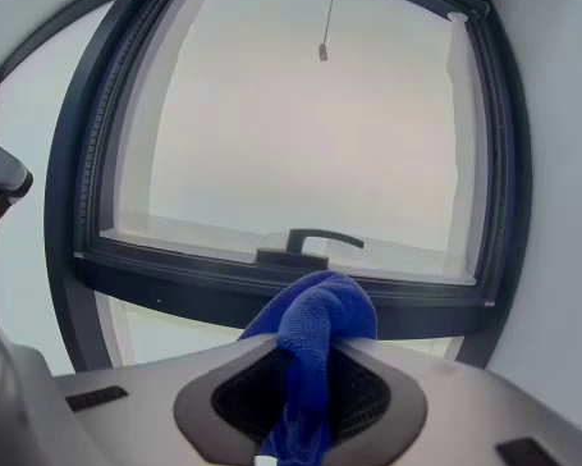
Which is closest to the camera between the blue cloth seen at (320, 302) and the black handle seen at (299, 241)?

the blue cloth

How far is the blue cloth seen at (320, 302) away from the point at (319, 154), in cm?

29.2 cm

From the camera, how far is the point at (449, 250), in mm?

333 mm

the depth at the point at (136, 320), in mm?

354 mm

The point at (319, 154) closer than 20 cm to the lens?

no

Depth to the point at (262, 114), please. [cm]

31.9 cm

